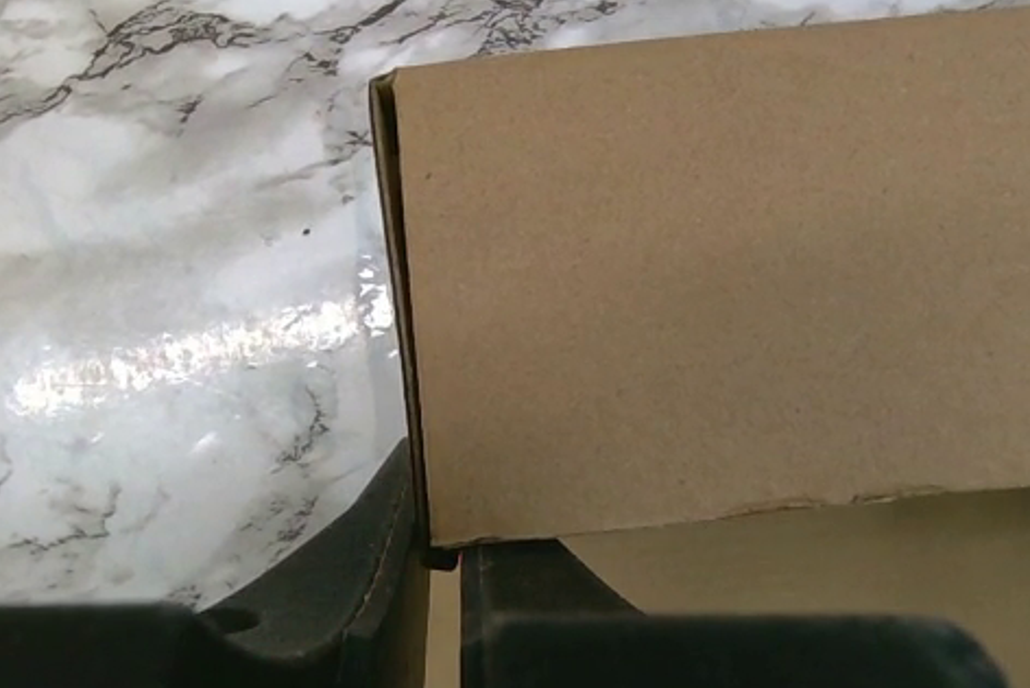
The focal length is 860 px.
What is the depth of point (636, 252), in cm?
10.2
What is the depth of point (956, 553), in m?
0.204
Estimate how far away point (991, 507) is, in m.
0.206
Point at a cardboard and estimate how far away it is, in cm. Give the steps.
Pixel: (738, 274)
Edge pixels: (773, 32), (819, 504)
Size in pixels = √((819 - 773)² + (504 - 32)²) = 474 px
True size ≈ 5.8 cm
Depth = focal length × true size / size in pixels = 860 × 5.8 / 474 = 10.5 cm
